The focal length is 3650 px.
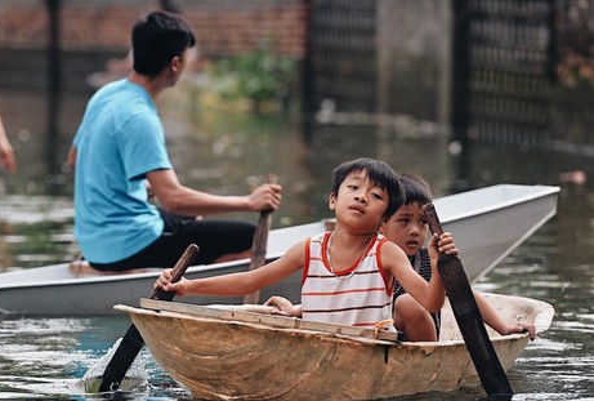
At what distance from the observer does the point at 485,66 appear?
143ft

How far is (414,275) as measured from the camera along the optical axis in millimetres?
14310

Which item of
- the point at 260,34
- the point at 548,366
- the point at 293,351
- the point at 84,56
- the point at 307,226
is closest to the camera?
the point at 293,351

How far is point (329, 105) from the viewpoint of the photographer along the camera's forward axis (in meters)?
51.6

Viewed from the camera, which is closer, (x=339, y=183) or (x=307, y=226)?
(x=339, y=183)

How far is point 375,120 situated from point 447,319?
31.3 metres

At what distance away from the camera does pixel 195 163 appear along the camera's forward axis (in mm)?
36566

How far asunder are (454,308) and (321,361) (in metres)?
0.72

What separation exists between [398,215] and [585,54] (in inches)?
908

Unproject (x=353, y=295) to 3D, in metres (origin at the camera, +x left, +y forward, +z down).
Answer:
(-0.23, 14.51, 0.38)

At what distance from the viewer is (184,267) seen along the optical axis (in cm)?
1418

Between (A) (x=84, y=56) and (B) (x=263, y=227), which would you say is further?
(A) (x=84, y=56)

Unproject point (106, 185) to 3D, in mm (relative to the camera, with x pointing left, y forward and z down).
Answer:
(975, 18642, -79)

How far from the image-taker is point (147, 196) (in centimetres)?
1901

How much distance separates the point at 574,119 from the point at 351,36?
1171cm

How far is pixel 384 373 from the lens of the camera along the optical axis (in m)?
14.1

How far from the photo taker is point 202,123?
48.5 m

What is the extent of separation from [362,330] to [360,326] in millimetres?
365

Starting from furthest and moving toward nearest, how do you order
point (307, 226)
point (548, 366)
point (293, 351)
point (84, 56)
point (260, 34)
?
point (84, 56) → point (260, 34) → point (307, 226) → point (548, 366) → point (293, 351)

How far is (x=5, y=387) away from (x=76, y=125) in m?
32.8

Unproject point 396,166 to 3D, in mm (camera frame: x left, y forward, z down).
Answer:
(-942, 34680, -318)

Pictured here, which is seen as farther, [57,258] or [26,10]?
[26,10]

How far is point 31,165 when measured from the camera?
36602 mm
